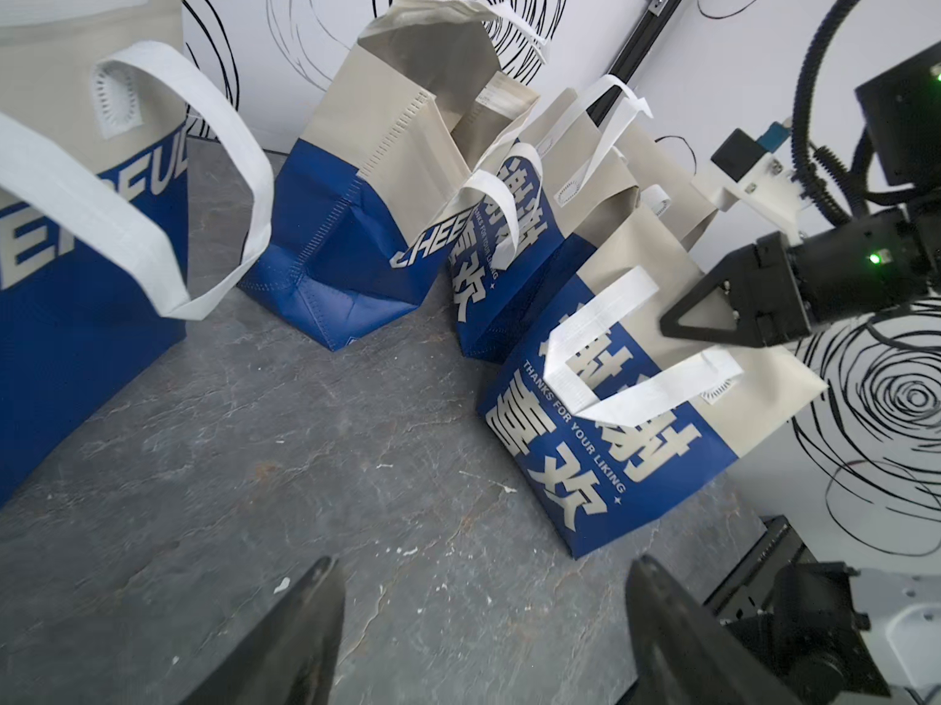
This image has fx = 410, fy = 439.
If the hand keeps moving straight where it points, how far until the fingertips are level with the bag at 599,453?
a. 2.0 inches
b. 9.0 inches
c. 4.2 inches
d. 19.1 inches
b
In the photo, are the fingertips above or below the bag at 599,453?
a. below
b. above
a
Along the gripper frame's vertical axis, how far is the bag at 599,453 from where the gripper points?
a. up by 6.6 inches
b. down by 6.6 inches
b
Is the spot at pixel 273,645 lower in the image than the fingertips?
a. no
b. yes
b
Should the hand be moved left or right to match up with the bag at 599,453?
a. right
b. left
a
